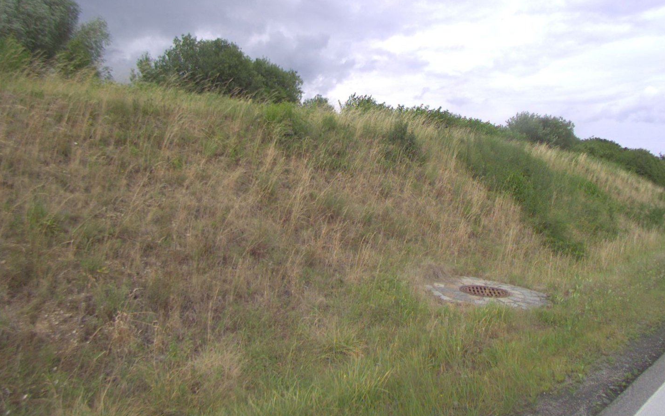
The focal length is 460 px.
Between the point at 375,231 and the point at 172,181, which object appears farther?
the point at 375,231

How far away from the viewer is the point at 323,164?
10453mm

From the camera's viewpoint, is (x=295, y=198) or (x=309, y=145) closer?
(x=295, y=198)

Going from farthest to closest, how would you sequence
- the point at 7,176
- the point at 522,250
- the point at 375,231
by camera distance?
the point at 522,250, the point at 375,231, the point at 7,176

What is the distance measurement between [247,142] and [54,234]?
15.4 ft

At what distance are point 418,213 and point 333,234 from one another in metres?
3.27

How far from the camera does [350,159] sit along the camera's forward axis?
1136 centimetres

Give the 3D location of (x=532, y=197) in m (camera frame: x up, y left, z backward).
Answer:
(0.31, -6.15, -14.05)

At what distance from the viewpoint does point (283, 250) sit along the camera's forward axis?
286 inches

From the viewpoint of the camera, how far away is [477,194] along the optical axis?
1303 cm

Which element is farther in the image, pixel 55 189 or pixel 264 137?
pixel 264 137

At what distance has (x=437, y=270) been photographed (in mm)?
7801

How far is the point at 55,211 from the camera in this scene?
19.4 ft

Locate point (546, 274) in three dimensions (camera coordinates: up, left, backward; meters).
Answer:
(-1.26, -4.22, -9.05)

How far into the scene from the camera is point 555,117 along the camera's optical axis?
54946 mm

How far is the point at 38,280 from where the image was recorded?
510 centimetres

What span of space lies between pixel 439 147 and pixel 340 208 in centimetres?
800

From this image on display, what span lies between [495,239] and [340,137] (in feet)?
15.5

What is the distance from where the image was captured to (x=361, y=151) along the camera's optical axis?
1161cm

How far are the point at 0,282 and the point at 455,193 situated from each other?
403 inches

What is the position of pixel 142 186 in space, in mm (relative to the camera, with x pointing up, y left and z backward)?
(315, 2894, -7088)

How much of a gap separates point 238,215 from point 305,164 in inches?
115

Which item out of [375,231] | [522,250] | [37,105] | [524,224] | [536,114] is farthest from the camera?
[536,114]
